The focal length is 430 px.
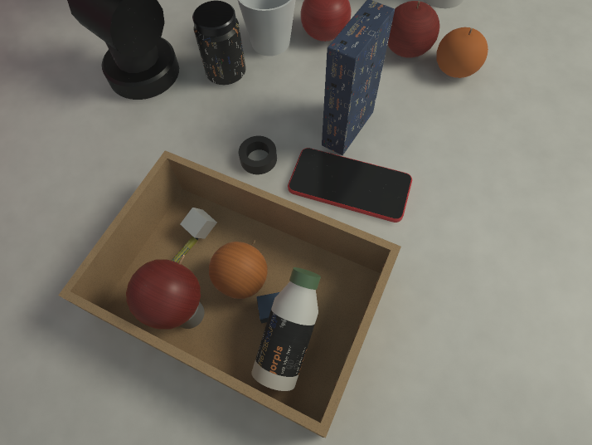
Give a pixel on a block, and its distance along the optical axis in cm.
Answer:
(198, 223), 51.2 cm

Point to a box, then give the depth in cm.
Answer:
(354, 74), 46.4 cm

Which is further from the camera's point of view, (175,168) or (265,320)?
(175,168)

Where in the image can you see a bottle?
(288, 332)

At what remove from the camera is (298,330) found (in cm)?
41.9

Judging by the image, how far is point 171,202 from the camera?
561mm

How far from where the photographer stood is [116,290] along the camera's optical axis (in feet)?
1.682

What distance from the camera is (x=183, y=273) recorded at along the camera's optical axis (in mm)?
422

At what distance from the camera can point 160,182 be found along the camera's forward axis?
20.35 inches

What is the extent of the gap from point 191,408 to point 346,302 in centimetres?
20.6

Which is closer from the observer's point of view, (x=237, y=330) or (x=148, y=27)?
(x=237, y=330)

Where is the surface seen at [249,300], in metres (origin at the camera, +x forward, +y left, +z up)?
(0.504, 0.055, -0.093)

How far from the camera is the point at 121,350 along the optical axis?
48.4 centimetres

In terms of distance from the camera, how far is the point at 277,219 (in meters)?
0.518

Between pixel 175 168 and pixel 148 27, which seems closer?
pixel 175 168

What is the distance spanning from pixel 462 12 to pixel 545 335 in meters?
0.540

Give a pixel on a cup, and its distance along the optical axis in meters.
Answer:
(272, 22), 0.619 meters

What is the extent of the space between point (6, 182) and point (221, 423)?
1.458 feet

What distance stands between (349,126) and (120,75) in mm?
350

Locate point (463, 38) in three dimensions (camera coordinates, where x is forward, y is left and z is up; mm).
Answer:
(604, -238, 260)

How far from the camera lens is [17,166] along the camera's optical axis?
0.600 m
